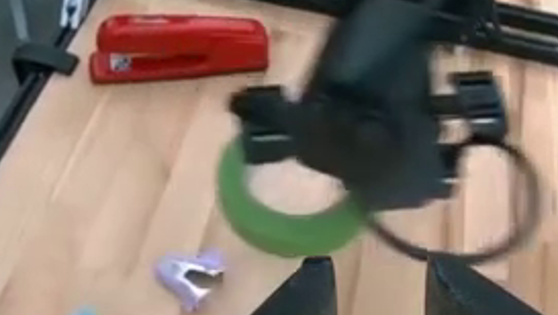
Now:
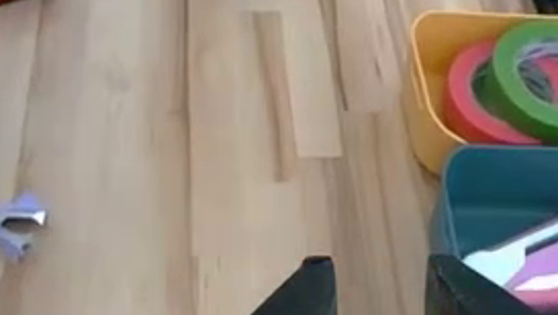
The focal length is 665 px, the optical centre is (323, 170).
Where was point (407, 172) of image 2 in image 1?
out of view
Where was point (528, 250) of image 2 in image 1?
out of view
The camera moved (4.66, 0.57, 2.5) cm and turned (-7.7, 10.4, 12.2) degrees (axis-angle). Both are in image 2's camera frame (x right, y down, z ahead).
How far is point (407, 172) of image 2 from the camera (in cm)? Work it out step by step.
Match in image 1: out of view, so can't triangulate
Depth ≈ 60.0 cm
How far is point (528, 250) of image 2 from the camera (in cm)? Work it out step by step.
Match in image 1: out of view, so can't triangulate
Depth ≈ 53.6 cm
